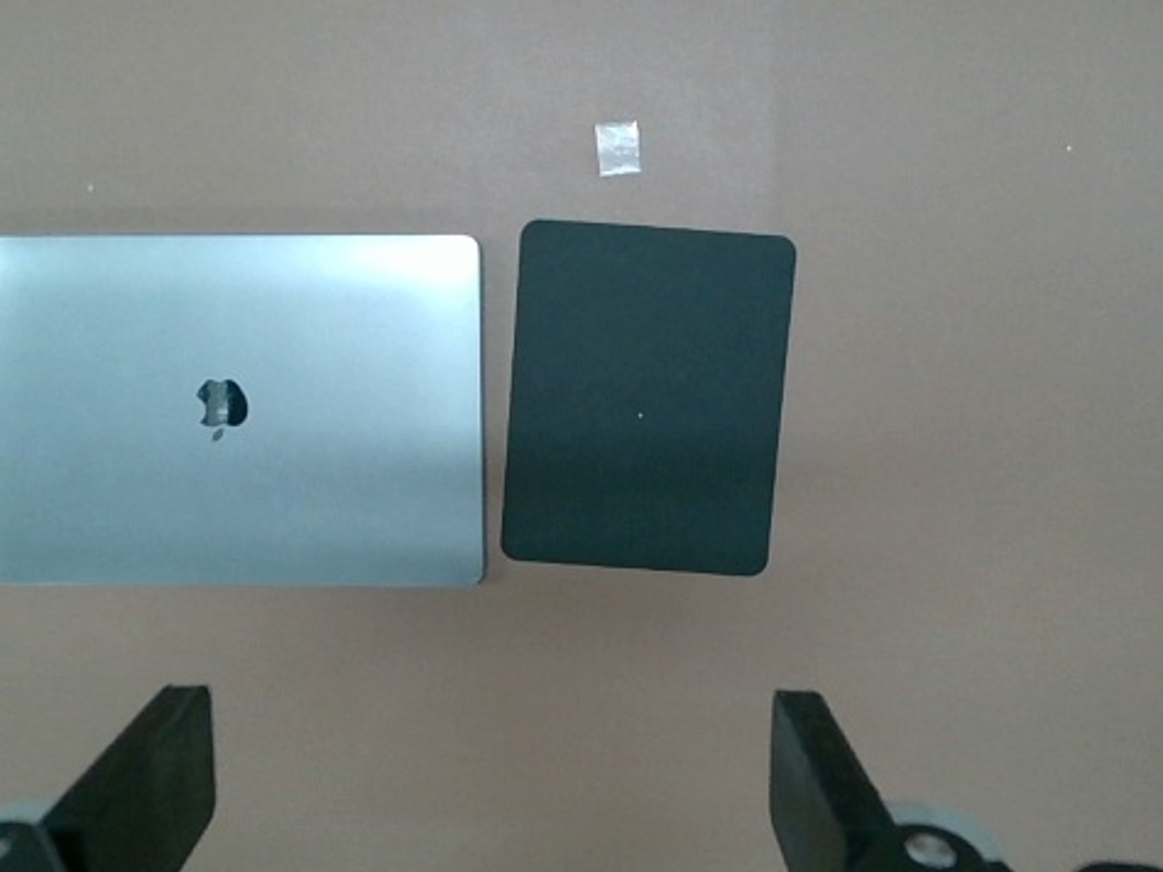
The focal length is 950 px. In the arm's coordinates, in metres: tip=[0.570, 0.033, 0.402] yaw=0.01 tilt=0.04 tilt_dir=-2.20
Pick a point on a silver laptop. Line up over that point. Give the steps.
Silver laptop: at (216, 410)
Where the gripper would land: (553, 375)
Offset right in the image ~ -0.199 m
Offset up in the image ~ -0.015 m
Image right, in the arm's axes = (cos(yaw), sin(yaw)) = (cos(0.01), sin(0.01)) = (1.000, 0.010)
Image up, in the arm's axes = (-sin(yaw), cos(yaw)) = (-0.010, 1.000)
Move = offset right * image right + offset up * image up = -0.199 * (1.000, 0.010) + (-0.015) * (-0.010, 1.000) = (-0.199, -0.017) m
Goal = tip + move = (0.570, 0.033) + (-0.199, -0.017) = (0.371, 0.016) m
Length of the move = sqrt((-0.199)**2 + (-0.017)**2) = 0.200 m
Already lined up (within 0.02 m)? 0.200 >= 0.02, so no
